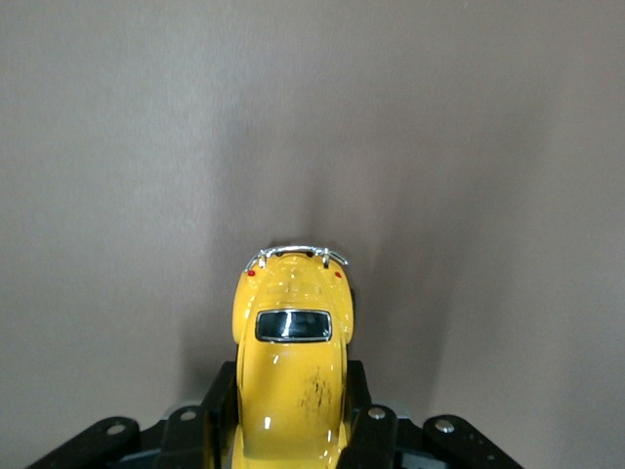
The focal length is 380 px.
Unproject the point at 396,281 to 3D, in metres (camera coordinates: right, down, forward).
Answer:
(0.034, 0.018, 0.158)

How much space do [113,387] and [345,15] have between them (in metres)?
0.174

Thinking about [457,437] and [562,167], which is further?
[562,167]

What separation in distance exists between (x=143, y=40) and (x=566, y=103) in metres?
0.167

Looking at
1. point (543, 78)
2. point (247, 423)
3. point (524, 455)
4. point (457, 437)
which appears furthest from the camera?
point (524, 455)

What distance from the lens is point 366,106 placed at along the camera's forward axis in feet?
0.481

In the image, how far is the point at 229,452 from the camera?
0.482 ft

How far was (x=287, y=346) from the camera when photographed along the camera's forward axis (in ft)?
0.404

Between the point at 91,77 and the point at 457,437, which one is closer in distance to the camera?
the point at 457,437

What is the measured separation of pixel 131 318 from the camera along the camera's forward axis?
15.2 cm

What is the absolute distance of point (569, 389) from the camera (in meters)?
0.173

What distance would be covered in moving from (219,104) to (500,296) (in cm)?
14.0

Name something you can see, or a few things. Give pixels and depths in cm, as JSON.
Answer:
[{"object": "car", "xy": [290, 332], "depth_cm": 12.4}]

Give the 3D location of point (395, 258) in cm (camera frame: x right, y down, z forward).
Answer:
(3.3, 0.8, 15.7)

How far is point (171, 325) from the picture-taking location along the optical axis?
6.05 inches

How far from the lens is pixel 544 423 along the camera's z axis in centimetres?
17.4

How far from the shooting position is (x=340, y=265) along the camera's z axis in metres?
0.157
